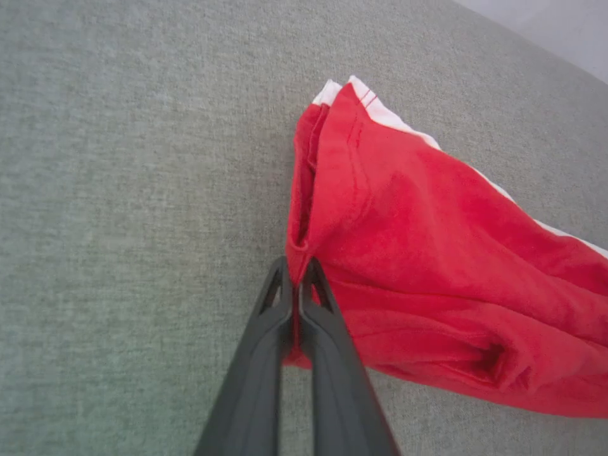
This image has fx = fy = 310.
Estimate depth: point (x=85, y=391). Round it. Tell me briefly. Close to 10 centimeters.
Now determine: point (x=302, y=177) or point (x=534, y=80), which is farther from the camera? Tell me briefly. That would be point (x=534, y=80).
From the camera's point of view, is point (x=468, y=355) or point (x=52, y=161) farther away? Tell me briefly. Point (x=468, y=355), by depth.
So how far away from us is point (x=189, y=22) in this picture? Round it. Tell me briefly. Close to 15 centimeters.
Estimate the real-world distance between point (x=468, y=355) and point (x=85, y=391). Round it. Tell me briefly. Straight line: 16 centimeters.
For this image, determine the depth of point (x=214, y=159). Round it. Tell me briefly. I'd estimate 14 centimeters.
